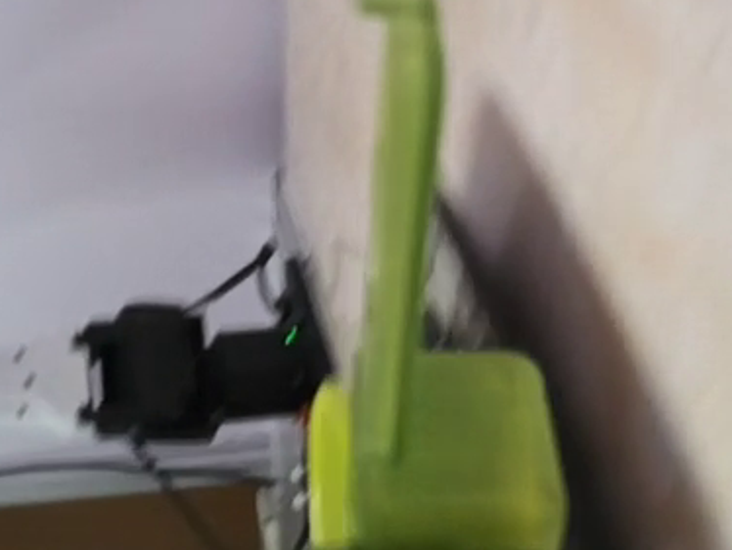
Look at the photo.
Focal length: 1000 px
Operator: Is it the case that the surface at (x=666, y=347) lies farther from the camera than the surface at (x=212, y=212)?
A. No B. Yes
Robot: A
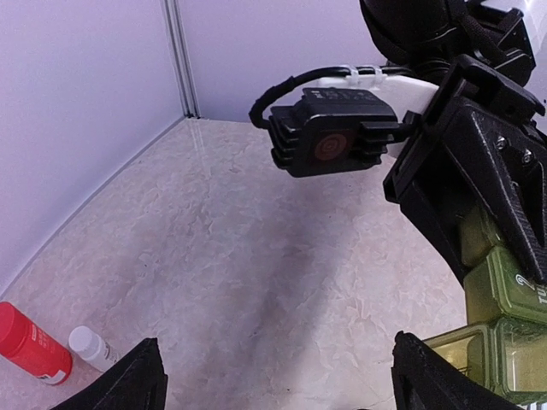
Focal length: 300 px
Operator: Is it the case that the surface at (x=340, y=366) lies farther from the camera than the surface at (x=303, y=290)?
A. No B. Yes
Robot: A
